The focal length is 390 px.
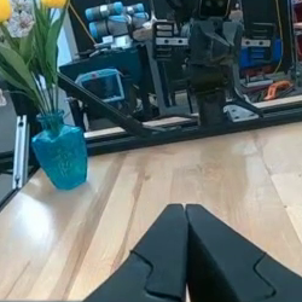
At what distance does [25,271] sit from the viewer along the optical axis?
0.45 metres

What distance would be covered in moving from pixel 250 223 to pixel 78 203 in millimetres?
267

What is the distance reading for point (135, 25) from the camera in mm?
3069

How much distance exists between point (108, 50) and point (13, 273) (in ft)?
7.97

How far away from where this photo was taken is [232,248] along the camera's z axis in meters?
0.08

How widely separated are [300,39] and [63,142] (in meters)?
4.05

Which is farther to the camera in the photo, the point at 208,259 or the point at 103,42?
the point at 103,42

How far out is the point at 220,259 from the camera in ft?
0.24

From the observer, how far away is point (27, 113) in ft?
2.51

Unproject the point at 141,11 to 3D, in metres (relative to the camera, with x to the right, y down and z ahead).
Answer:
(-0.085, -1.282, 3.564)

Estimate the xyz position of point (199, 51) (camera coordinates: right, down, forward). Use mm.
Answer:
(70, -143, 560)

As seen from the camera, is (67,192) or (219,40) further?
(67,192)

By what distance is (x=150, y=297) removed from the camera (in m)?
0.06

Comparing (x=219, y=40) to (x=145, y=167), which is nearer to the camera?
(x=219, y=40)

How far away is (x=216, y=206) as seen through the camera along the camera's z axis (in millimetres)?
497

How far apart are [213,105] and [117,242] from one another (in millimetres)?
378

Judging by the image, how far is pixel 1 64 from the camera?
20.67 inches

